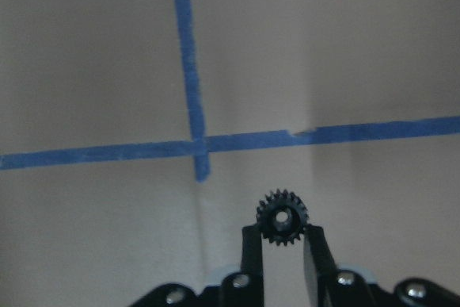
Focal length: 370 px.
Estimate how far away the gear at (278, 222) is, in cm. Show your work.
Real size: about 2.4 cm
Edges: (272, 241), (290, 192)
Apparent size = sqrt((290 - 272)^2 + (241 - 192)^2) = 52 px
Distance from the camera = focal length * real size / apparent size = 370 * 2.4 / 52 = 17.1 cm
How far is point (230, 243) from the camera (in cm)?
22.8
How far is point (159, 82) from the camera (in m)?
0.226
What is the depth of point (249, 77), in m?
0.219
